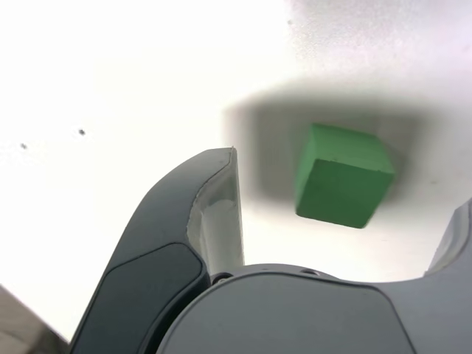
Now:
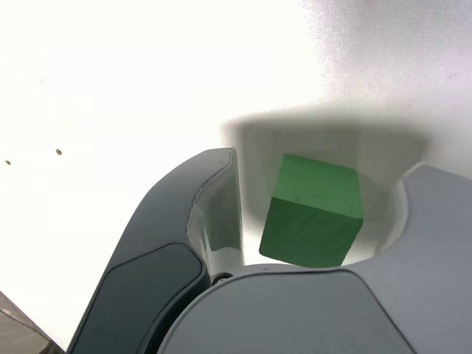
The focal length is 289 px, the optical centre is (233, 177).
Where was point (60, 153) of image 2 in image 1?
[83, 134]
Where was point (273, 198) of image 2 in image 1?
[315, 159]
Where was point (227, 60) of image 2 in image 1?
[265, 35]
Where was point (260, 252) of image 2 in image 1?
[297, 213]
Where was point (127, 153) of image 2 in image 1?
[155, 129]
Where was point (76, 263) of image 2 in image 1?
[88, 249]
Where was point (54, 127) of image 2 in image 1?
[79, 107]
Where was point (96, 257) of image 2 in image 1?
[112, 240]
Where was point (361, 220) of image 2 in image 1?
[392, 174]
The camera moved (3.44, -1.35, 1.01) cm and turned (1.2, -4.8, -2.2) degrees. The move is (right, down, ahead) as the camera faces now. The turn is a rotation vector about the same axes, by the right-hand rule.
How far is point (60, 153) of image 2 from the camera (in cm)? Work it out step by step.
In image 1: (83, 134)
Lens distortion: small
Corrected for the turn = (83, 134) rotated by (-1.2, 4.8, 2.2) degrees = (114, 137)
Shift in x = 114 − 60 = 54 px
Pixels from centre = 114 − 233 = -119 px
Depth = (focal length × move right − pixels from centre × move ahead) / shift = (289 × 3.44 − (-119) × 1.01) / 54 = (994.16 − (-120.19)) / 54 = 1114.35 / 54 = 20.6 cm
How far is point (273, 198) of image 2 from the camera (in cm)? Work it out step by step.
In image 1: (315, 159)
Lens distortion: small
Corrected for the turn = (315, 159) rotated by (-1.2, 4.8, 2.2) degrees = (342, 168)
Shift in x = 342 − 273 = 69 px
Pixels from centre = 342 − 233 = 109 px
Depth = (focal length × move right − pixels from centre × move ahead) / shift = (289 × 3.44 − 109 × 1.01) / 69 = (994.16 − 110.09) / 69 = 884.07 / 69 = 12.8 cm
